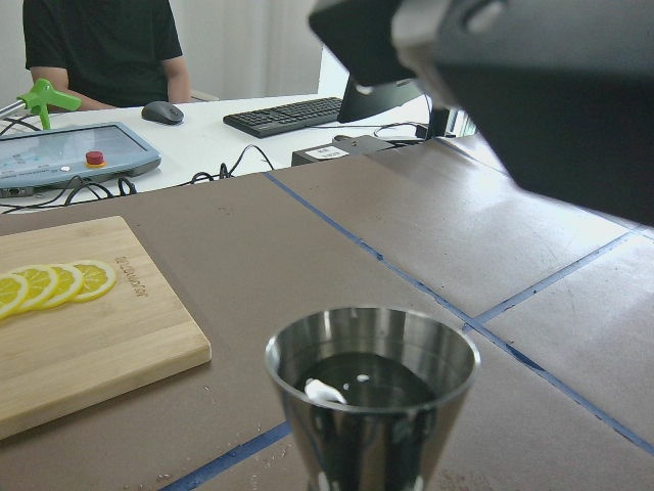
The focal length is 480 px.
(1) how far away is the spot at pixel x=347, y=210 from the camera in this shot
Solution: It's 25.6 inches away.
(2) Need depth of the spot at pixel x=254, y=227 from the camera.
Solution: About 22.8 inches from the camera.
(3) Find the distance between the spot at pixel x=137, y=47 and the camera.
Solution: Estimated at 60.6 inches.
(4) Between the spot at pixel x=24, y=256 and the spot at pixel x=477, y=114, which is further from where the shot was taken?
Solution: The spot at pixel x=24, y=256 is further away.
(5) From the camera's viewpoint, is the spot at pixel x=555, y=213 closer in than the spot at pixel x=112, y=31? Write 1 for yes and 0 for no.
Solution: 1
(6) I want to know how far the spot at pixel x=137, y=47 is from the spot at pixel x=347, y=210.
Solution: Somewhere around 49.2 inches.
